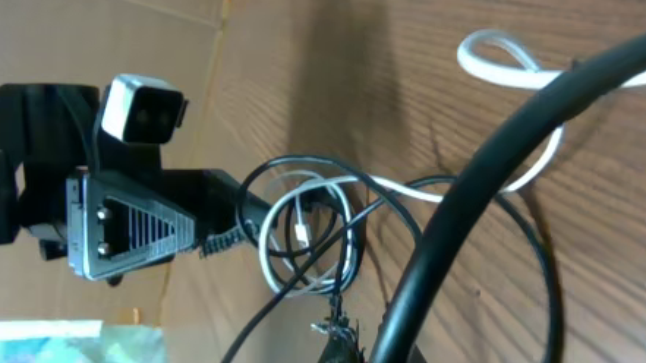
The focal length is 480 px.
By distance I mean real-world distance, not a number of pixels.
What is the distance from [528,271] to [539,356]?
1.44 inches

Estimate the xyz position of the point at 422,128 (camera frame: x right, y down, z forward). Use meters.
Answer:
(0.062, -0.033, 0.292)

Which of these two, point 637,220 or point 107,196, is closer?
point 637,220

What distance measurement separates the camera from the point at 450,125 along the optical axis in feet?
0.886

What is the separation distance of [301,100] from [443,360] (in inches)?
11.85

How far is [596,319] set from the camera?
17.6 centimetres

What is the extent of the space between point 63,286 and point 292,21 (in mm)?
687

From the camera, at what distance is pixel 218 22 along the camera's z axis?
2.696ft

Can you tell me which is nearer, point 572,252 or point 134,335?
point 572,252

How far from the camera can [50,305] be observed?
2.966 ft

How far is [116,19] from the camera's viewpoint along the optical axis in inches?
30.16

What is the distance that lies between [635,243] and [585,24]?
0.320ft

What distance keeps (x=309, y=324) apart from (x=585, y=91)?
0.341 metres

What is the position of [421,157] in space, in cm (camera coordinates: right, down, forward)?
(6.1, -1.5, 29.0)

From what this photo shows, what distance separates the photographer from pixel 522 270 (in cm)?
21.0

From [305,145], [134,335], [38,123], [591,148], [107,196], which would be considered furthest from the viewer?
[134,335]

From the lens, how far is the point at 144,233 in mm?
290

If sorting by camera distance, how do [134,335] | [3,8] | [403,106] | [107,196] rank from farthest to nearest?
[134,335] > [3,8] > [403,106] > [107,196]

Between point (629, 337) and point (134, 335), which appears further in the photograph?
point (134, 335)

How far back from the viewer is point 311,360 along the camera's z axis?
38.1cm

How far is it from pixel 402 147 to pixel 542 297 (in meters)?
0.139

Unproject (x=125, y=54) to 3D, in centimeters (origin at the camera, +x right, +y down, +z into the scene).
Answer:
(-31.2, -20.1, 78.5)

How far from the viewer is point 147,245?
0.292 m
